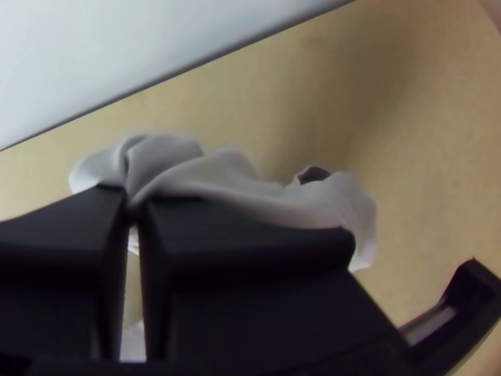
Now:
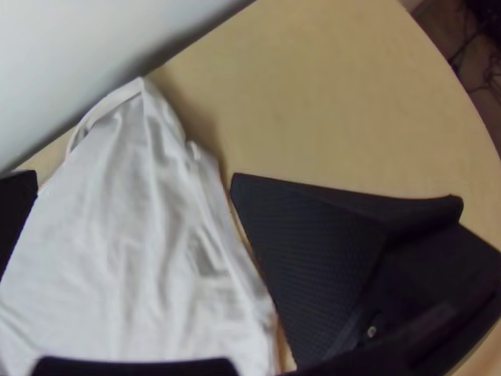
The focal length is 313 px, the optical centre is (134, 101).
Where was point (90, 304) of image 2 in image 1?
hidden
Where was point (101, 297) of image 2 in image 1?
hidden
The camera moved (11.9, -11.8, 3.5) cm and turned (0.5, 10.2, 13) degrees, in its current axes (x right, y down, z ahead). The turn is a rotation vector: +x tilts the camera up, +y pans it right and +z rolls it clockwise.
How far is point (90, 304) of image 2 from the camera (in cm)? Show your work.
Match in image 1: hidden, so can't triangulate
Depth ≈ 34.7 cm
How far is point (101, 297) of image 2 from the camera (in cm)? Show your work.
Match in image 1: hidden, so can't triangulate
Depth ≈ 34.4 cm
